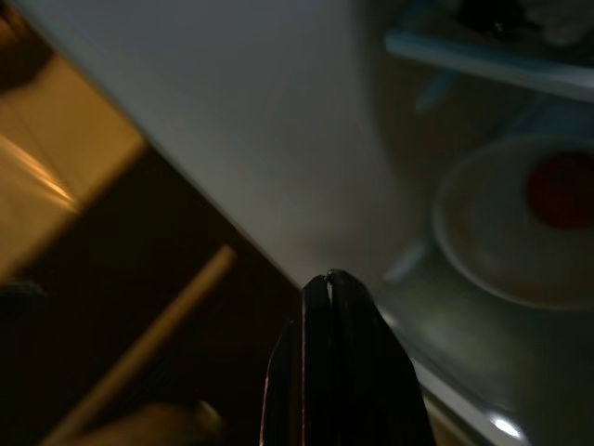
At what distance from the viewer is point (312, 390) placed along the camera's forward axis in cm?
6.7

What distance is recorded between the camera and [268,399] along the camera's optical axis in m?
0.079

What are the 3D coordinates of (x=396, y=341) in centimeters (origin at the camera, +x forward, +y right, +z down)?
(8.1, 2.2, 2.7)

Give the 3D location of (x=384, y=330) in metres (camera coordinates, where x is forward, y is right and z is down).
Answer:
(0.082, 0.019, 0.025)

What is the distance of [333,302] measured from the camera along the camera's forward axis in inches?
3.45

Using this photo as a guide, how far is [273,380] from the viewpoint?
0.082m

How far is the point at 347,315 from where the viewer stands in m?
0.080

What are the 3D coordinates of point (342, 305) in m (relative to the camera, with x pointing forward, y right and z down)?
(0.084, 0.010, 0.020)

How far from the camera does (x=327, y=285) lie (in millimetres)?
97

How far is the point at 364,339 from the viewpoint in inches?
2.99

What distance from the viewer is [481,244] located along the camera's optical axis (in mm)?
296

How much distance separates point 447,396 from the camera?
0.304 m
